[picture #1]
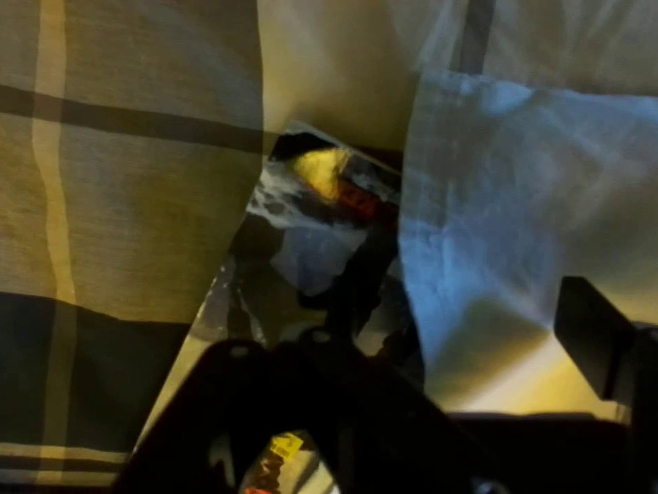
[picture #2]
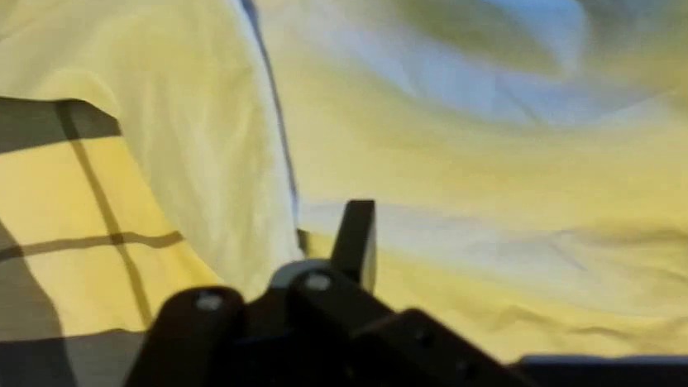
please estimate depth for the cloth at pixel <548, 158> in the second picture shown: Around 29.0 centimeters
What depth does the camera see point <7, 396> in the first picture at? Around 21.2 centimeters
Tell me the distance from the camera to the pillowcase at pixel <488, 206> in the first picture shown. Around 16.1 centimeters
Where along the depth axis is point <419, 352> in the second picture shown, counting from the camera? Around 8.9 centimeters
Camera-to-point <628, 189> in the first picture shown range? Around 15.4 centimeters
